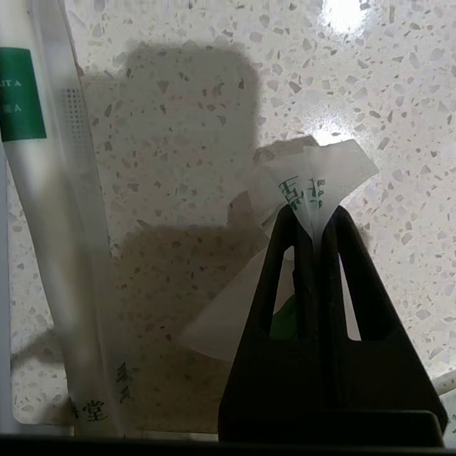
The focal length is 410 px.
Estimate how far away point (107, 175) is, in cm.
16.2
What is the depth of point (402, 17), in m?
0.155
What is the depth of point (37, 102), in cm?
13.6
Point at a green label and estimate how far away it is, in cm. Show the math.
Location: (12, 65)
Endpoints: (10, 47), (24, 138)
Size in the image = sqrt((24 - 10)^2 + (138 - 47)^2) = 92 px
Real size ≈ 2.8 cm
Depth = focal length * real size / size in the image = 410 * 2.8 / 92 = 12.5 cm
